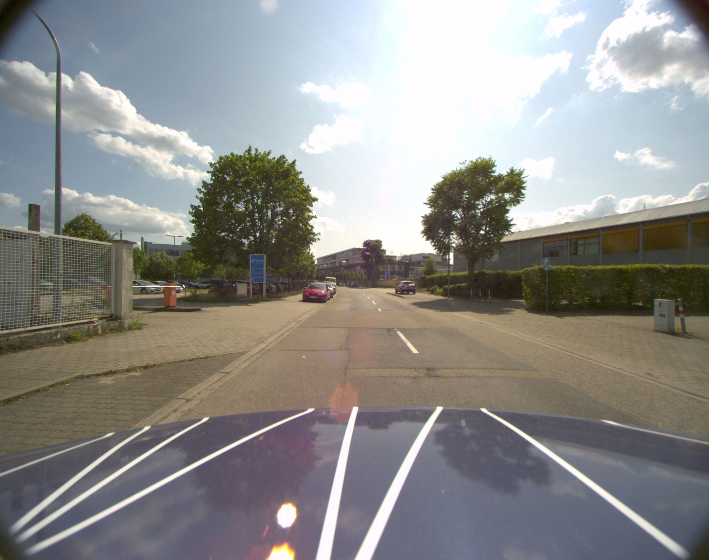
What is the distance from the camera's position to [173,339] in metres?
6.55

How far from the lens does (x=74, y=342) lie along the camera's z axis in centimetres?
540

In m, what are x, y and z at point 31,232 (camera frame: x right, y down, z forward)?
(-9.17, -1.43, 7.05)

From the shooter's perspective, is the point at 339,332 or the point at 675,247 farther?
the point at 675,247

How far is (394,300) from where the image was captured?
25.6m

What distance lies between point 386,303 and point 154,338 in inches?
668

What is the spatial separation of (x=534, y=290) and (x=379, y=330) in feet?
29.1

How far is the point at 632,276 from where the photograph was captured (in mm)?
11897

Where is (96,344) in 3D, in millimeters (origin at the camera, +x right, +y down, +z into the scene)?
(-6021, 1434, 5774)

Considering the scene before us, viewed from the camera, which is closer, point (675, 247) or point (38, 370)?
point (38, 370)

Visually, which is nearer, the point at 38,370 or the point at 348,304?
the point at 38,370

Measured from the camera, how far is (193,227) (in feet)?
68.6

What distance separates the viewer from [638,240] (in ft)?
77.0

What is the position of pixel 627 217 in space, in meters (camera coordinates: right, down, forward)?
(28.24, -6.74, 25.87)

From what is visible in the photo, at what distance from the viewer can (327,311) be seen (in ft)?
45.7

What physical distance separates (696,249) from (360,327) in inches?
1188

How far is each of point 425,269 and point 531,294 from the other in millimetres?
43498

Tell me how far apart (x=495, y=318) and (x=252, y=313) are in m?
11.7

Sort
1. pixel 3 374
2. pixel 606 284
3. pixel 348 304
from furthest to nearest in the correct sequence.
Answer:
1. pixel 348 304
2. pixel 606 284
3. pixel 3 374

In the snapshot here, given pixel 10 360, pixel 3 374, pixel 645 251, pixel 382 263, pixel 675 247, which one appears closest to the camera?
pixel 3 374

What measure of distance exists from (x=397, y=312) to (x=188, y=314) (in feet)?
33.7

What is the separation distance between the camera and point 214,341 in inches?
260

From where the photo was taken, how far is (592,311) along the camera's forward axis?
40.2 ft
